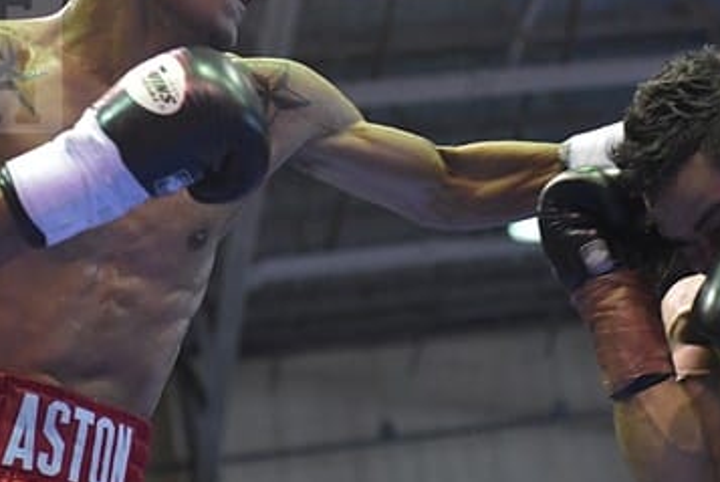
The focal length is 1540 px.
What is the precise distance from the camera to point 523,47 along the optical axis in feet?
26.6

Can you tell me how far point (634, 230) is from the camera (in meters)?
2.14

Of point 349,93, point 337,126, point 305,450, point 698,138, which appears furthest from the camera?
point 305,450

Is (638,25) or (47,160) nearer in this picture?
(47,160)

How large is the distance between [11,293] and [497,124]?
7.36 m

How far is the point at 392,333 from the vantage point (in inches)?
454

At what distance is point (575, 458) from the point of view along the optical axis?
11381mm

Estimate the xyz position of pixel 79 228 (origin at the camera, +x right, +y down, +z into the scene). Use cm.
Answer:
(-29, -1, 164)

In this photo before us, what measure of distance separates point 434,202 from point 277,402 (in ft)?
29.4

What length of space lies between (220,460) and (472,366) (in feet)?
6.74

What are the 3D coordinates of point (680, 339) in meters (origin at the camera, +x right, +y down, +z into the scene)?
(0.45, 0.14, 2.15)

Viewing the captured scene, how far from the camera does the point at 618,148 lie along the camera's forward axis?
2.20 meters

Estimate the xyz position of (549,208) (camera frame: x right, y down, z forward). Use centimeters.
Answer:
(26, -5, 214)

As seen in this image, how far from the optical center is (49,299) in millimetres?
1904

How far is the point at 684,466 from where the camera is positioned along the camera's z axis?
1.99m

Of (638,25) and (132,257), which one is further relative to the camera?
(638,25)

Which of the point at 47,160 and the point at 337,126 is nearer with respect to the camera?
the point at 47,160

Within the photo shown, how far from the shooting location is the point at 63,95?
6.73 ft

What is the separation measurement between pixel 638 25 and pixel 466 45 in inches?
38.7

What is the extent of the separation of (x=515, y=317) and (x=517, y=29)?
4288 mm

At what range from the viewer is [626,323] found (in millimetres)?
2026

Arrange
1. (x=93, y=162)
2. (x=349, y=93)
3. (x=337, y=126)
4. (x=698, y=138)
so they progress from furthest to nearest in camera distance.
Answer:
(x=349, y=93)
(x=337, y=126)
(x=698, y=138)
(x=93, y=162)

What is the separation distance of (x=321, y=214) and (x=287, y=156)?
7.40 m
